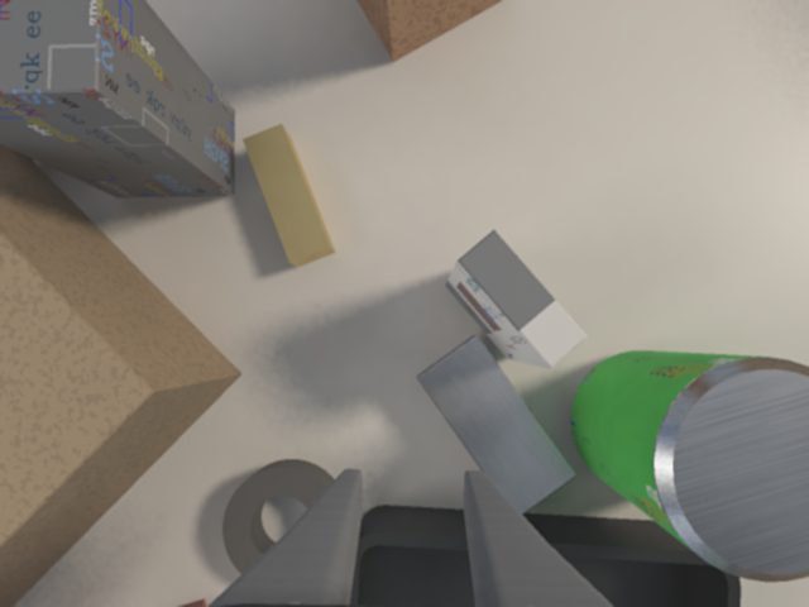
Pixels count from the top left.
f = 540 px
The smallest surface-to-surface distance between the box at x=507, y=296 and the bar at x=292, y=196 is 6.3 cm.
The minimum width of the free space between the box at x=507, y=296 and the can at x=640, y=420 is 3.3 cm.
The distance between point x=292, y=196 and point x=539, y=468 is 18.4 cm.
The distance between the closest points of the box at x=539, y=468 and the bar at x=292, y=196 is 8.0 cm.
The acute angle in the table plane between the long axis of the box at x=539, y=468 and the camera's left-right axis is 55 deg.
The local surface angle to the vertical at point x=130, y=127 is 0 deg.
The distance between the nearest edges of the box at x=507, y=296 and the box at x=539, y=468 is 0.6 cm.
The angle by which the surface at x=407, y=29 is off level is 90 deg.
